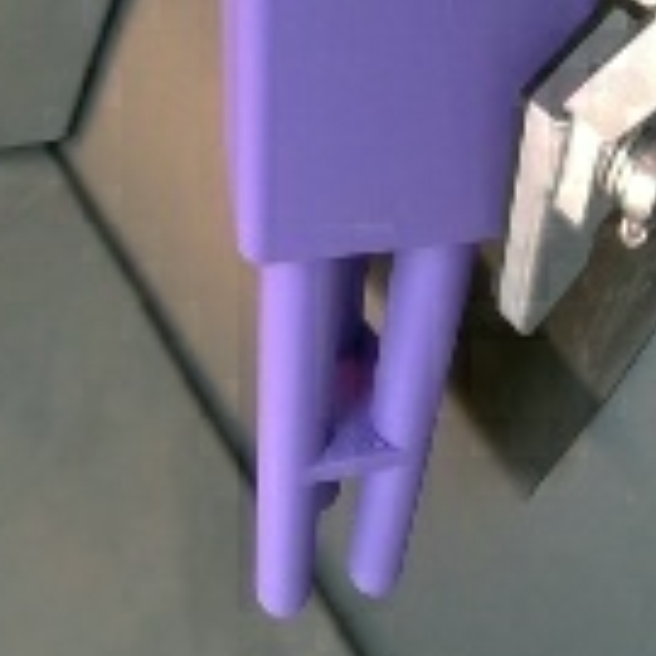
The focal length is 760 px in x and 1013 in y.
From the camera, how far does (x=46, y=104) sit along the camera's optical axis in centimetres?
43.6

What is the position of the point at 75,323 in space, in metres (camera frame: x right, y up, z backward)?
(-0.135, 0.002, -0.418)

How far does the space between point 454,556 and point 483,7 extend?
24.4cm

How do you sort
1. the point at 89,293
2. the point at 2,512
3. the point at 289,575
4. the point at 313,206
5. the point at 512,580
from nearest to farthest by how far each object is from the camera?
the point at 313,206, the point at 289,575, the point at 512,580, the point at 2,512, the point at 89,293

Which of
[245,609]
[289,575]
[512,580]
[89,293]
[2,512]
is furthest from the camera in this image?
[89,293]

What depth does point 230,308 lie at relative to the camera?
39.0 centimetres

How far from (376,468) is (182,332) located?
0.257 metres

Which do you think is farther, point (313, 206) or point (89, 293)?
point (89, 293)

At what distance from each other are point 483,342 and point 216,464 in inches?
6.34

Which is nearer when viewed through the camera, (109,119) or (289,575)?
(289,575)

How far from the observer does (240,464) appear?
15.56 inches

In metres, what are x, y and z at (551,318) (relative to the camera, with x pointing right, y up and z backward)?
(0.085, 0.003, -0.282)

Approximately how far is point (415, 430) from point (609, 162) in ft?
0.246

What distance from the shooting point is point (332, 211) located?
12.6 cm

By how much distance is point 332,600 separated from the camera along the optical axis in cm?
36.9

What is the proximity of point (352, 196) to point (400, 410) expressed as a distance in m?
0.051

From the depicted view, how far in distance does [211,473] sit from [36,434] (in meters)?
0.093

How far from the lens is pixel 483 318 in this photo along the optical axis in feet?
0.942

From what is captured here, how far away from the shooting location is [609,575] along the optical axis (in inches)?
11.26

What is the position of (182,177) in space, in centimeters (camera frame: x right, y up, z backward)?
(-7.6, 5.9, -40.1)

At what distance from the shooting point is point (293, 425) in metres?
0.160

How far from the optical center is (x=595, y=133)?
10.0 centimetres
